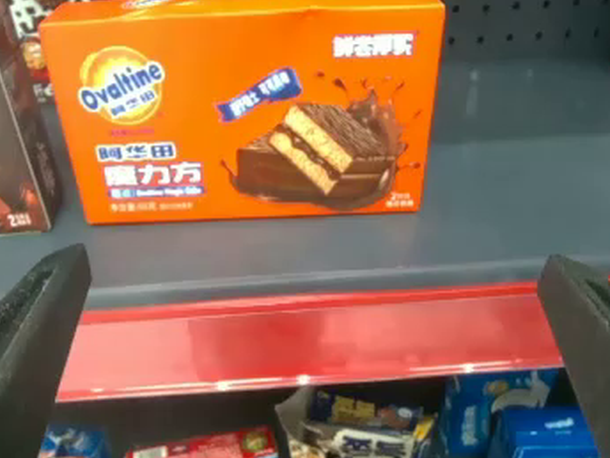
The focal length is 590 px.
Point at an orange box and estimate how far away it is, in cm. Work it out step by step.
Location: (245, 100)
Edges: (60, 112), (434, 98)
Apparent span = √((434 − 60)² + (112 − 98)²) = 374 px
True span ≈ 16.5 cm
Depth = focal length × true span / apparent span = 590 × 16.5 / 374 = 26.0 cm
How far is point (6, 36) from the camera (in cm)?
25.8
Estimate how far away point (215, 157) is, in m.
0.272
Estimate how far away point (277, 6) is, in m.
0.239
